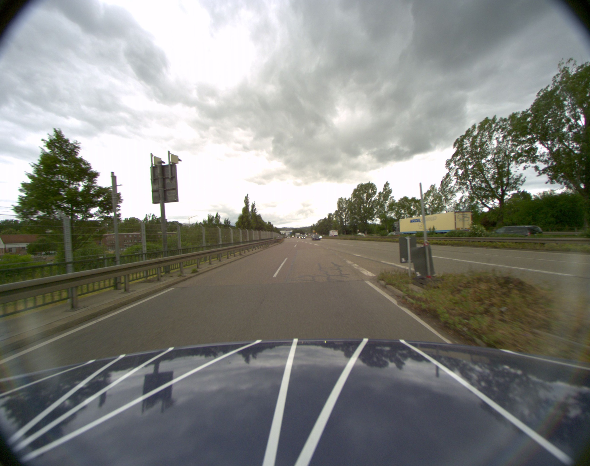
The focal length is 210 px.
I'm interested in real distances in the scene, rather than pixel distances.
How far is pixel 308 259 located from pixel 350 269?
14.9ft

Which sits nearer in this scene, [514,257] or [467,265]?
[467,265]

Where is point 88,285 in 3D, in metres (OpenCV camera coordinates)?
(-4.79, 1.16, 4.78)

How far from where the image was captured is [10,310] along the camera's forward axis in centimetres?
345

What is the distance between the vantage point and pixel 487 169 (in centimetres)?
3671

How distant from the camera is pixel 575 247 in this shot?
38.1ft

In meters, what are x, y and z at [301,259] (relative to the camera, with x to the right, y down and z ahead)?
(0.37, 1.64, 13.85)

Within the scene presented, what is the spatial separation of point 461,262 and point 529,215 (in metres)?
39.3

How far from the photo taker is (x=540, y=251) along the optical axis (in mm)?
12482

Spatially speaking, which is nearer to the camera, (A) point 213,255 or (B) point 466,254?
(A) point 213,255

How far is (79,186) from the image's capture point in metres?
7.43

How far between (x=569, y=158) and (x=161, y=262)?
44.8m

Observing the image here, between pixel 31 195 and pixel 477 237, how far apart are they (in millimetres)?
25090

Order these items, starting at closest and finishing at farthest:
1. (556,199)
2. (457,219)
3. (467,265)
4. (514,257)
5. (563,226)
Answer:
(467,265)
(514,257)
(457,219)
(556,199)
(563,226)

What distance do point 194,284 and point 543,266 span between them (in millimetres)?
14100

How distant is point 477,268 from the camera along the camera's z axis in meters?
8.62

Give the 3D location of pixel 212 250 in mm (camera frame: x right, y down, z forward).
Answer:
(-5238, 932, 12941)

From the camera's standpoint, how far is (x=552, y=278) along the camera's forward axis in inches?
257

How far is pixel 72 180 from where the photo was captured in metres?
6.92

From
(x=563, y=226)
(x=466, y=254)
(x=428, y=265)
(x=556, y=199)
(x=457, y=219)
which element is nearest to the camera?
(x=428, y=265)

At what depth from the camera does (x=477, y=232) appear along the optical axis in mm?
16695

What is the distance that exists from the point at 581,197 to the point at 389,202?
46702 millimetres

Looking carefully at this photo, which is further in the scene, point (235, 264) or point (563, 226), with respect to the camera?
point (563, 226)
